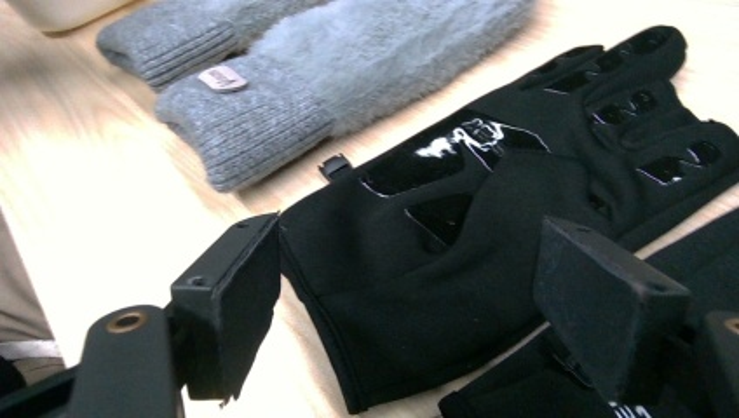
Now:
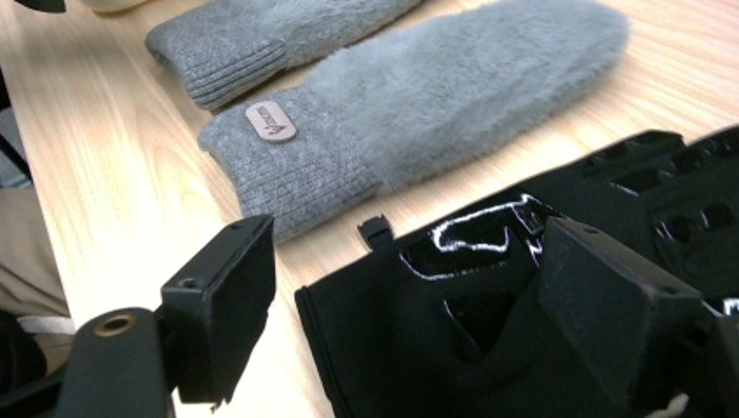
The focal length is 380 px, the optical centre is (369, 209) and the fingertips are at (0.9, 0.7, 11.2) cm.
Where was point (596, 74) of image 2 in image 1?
[520, 6]
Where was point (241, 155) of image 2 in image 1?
[194, 104]
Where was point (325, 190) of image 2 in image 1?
[280, 128]
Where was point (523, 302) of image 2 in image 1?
[480, 196]
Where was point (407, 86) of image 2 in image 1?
[348, 32]
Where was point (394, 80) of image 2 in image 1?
[335, 31]
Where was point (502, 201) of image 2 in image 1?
[452, 123]
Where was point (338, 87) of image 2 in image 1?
[285, 46]
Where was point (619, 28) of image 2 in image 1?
out of view
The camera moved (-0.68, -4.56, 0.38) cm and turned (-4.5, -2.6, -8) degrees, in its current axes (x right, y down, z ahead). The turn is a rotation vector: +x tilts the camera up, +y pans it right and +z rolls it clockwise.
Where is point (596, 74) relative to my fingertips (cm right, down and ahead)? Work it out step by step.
Same point in image 1: (520, 6)
Lens distortion: small
Corrected for the turn = (520, 6) rotated by (4.5, 2.6, 8) degrees = (579, -13)
Shift in y = -13 - 74 = -87 px
Pixels from centre = -13 - 209 = -222 px
Depth = (focal length * move down - pixels from centre * move ahead) / shift = (380 * (-4.56) - (-222) * 0.38) / (-87) = (-1732.8 - (-84.36)) / (-87) = -1648.44 / (-87) = 18.9 cm
Right of the camera: about 11.4 cm
Down from the camera: about -6.8 cm
Offset = (right, down, depth) - fingertips = (11.4, -6.8, 18.9) - (0.9, 0.7, 11.2) = (10.5, -7.5, 7.7) cm
Would the fingertips close on that exact spot? no
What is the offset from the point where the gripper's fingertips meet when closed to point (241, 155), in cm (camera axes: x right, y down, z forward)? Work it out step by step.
Same point in image 1: (194, 104)
Lens distortion: small
Corrected for the turn = (194, 104) rotated by (4.5, 2.6, 8) degrees = (228, 51)
Shift in y = 51 - 155 = -104 px
Pixels from centre = 51 - 209 = -158 px
Depth = (focal length * move down - pixels from centre * move ahead) / shift = (380 * (-4.56) - (-158) * 0.38) / (-104) = (-1732.8 - (-60.04)) / (-104) = -1672.76 / (-104) = 16.1 cm
Right of the camera = (x - centre x) * depth / focal length = (241 - 369) * 16.1 / 380 = -5.4 cm
Down from the camera = (y - centre y) * depth / focal length = (155 - 209) * 16.1 / 380 = -2.3 cm
Offset = (right, down, depth) - fingertips = (-5.4, -2.3, 16.1) - (0.9, 0.7, 11.2) = (-6.3, -3.0, 4.9) cm
Would the fingertips close on that exact spot? no
